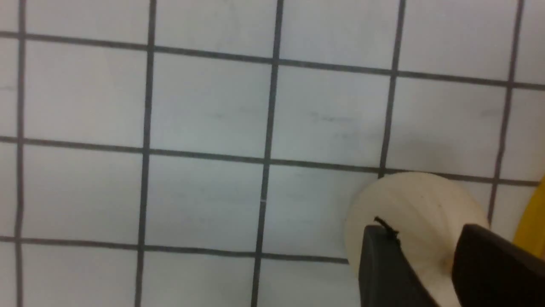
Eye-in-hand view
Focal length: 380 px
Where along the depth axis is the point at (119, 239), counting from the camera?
approx. 162 mm
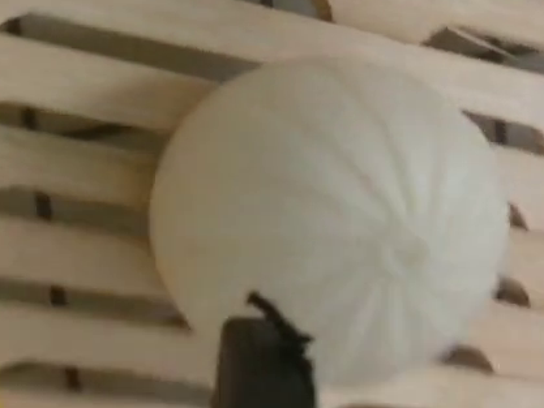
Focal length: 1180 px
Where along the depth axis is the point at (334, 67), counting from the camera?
approx. 182 mm
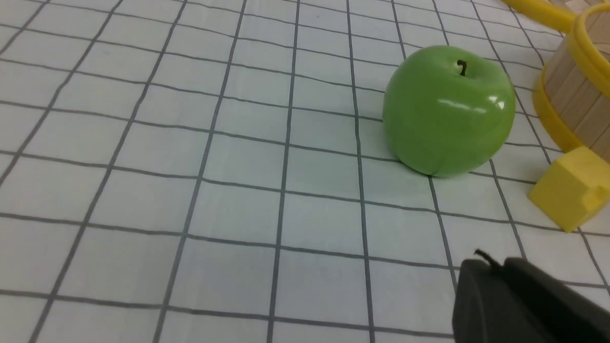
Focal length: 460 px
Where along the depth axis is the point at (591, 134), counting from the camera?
approx. 332 mm
